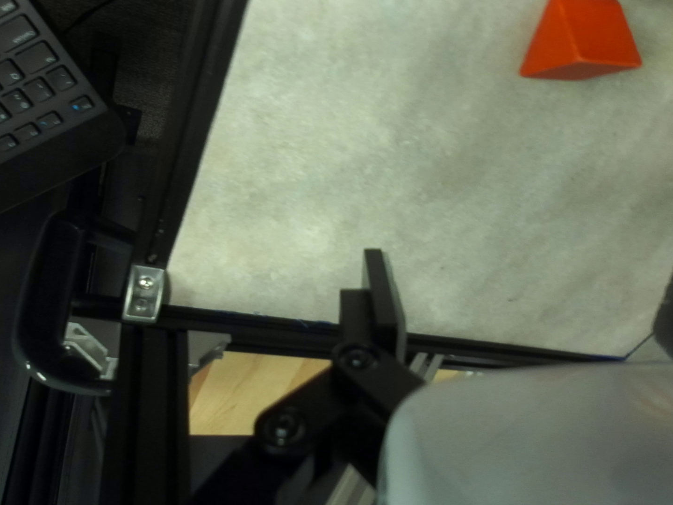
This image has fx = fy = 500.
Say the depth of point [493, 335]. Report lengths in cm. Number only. 44.6
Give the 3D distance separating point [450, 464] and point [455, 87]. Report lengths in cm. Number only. 24.0
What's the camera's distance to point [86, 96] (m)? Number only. 0.372
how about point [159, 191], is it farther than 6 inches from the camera yes
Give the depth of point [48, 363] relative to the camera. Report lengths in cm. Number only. 29.8
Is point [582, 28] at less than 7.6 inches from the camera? no
